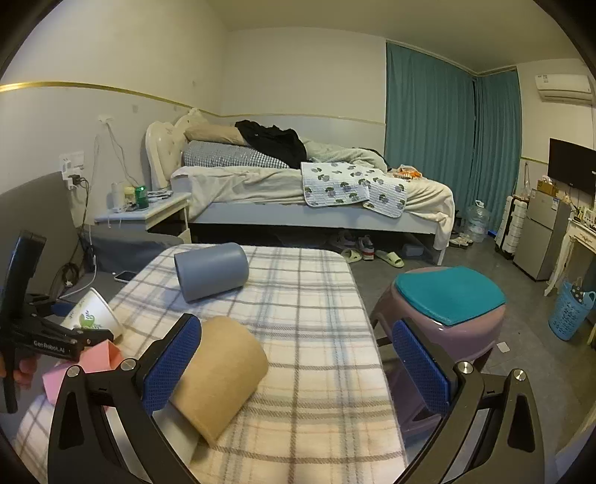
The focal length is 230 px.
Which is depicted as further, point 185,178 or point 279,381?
point 185,178

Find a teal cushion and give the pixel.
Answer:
(447, 294)

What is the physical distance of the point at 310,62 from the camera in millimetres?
2130

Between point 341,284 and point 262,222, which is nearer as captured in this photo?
point 341,284

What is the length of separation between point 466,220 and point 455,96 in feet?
6.135

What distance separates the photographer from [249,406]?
0.170 metres

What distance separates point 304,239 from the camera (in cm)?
159.8

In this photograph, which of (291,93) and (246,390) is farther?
(291,93)

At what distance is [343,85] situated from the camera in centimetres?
225.6

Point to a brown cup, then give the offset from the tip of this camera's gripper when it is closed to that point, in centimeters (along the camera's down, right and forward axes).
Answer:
(220, 372), offset (4.6, -5.4, 0.5)

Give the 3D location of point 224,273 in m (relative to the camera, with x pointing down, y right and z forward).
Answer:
(0.032, -0.102, 0.306)

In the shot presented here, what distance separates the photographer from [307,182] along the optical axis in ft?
4.350

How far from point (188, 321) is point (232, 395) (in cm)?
8.1

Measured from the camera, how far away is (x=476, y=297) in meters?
0.390

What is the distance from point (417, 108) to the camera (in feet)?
7.637

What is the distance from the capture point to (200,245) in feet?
1.591

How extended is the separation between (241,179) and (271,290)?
1144 millimetres

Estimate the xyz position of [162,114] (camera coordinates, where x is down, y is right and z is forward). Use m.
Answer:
(-1.017, -1.014, 1.273)

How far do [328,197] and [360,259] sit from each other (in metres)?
0.519
